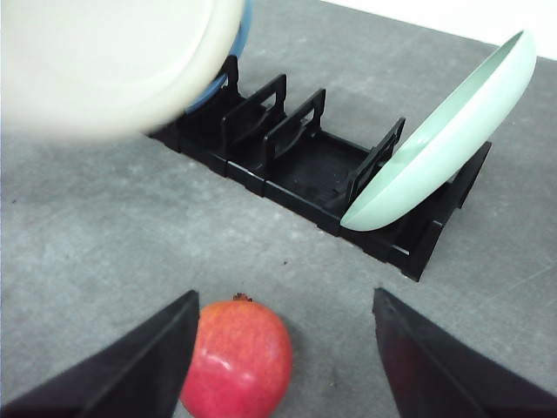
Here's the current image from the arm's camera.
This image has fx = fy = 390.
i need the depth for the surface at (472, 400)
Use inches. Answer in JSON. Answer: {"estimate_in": 2.8}
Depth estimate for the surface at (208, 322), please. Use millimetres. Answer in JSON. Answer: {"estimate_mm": 254}
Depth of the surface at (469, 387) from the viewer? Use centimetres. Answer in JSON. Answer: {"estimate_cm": 7.3}
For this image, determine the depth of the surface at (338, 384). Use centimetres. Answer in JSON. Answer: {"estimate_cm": 29.5}
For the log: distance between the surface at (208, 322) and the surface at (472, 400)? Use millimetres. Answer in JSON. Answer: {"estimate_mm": 205}
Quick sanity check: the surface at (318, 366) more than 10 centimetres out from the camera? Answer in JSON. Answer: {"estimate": true}
